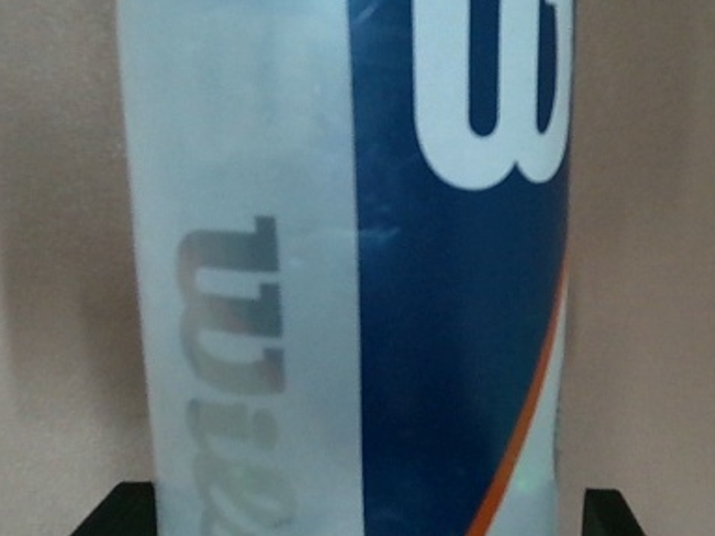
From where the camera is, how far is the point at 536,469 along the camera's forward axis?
0.112m

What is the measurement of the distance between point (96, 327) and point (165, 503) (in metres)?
0.061

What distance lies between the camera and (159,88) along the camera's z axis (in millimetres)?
98

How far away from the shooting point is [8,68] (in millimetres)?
155

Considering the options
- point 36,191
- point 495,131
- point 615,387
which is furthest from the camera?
point 615,387

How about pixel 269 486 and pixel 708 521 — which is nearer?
pixel 269 486

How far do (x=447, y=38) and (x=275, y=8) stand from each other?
0.070ft

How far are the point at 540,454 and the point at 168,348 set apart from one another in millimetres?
59

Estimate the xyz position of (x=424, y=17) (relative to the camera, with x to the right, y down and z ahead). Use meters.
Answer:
(0.008, -0.031, 0.088)

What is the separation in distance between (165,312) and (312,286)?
0.025m

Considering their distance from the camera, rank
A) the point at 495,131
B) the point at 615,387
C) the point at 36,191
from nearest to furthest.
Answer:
the point at 495,131 < the point at 36,191 < the point at 615,387

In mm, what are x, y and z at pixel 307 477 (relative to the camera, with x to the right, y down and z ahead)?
(-7, 29, 101)

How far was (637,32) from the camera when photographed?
0.164 meters

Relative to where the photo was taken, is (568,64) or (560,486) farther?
(560,486)

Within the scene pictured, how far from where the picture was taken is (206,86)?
3.68 inches

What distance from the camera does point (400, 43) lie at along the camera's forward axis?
0.288 ft

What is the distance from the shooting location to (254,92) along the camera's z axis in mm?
91

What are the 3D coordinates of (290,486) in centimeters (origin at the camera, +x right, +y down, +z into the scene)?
(-0.9, 3.0, 10.2)

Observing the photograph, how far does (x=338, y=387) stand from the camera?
9.8 centimetres

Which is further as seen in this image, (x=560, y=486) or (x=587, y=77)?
(x=560, y=486)

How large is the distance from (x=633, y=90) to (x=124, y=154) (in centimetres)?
11.8

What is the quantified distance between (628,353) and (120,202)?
0.421ft

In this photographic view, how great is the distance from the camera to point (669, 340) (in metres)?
0.182
